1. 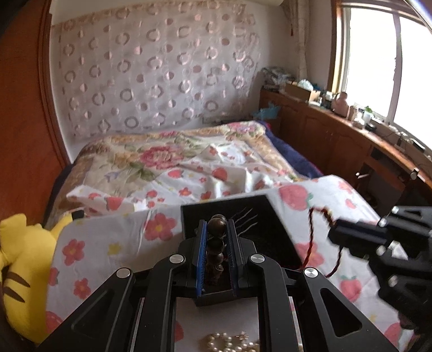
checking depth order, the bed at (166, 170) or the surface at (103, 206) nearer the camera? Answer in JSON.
{"result": "surface at (103, 206)"}

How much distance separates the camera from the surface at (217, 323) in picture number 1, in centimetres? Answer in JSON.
{"result_cm": 15}

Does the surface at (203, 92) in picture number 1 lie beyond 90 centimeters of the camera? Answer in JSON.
{"result": true}

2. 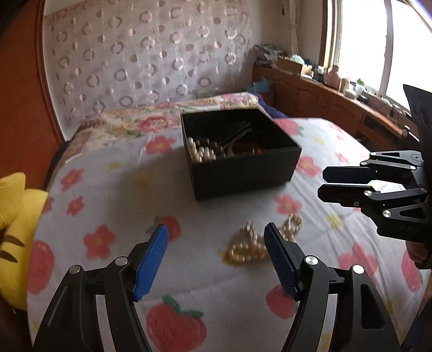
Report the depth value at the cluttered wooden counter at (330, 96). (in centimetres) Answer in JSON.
{"result_cm": 111}

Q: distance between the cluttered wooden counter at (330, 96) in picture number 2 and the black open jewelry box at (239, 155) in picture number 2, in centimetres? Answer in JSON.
{"result_cm": 147}

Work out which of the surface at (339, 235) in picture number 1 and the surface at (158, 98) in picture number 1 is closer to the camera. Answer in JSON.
{"result": "surface at (339, 235) in picture number 1"}

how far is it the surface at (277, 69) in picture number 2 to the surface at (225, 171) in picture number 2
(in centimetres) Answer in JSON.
{"result_cm": 195}

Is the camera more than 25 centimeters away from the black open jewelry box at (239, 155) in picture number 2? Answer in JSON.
{"result": false}

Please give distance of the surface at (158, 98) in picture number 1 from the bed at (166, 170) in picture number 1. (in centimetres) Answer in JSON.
{"result_cm": 121}

